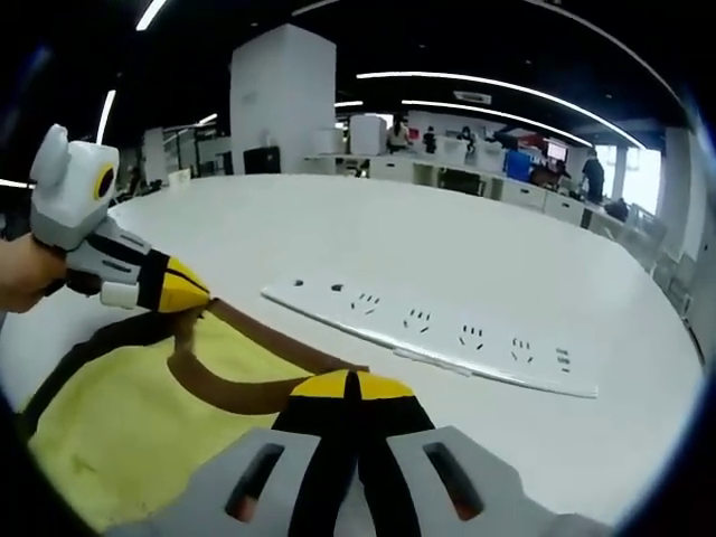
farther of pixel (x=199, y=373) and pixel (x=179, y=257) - Pixel (x=179, y=257)
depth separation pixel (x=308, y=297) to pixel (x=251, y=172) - 2068mm
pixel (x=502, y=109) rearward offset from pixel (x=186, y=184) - 3258mm
